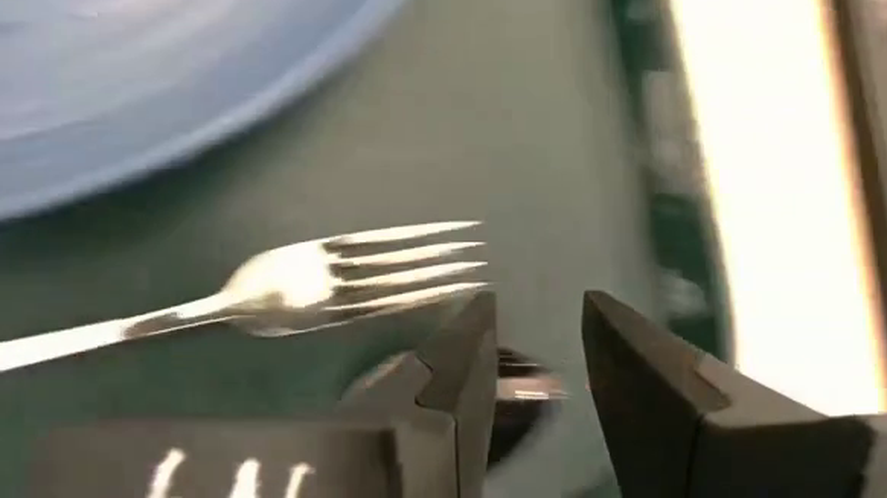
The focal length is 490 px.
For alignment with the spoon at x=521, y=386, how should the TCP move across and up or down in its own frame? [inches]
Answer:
0.1 inches to the left and 1.0 inches down
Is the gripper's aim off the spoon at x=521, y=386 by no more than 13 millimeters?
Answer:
nope
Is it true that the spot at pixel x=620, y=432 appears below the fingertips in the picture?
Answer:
yep
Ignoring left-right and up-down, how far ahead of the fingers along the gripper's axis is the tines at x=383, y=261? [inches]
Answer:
0.9 inches
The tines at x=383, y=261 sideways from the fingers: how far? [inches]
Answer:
1.5 inches to the left
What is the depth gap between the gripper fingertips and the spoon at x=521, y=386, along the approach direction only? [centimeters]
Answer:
0.7 centimeters
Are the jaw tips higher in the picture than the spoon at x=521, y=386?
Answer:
yep
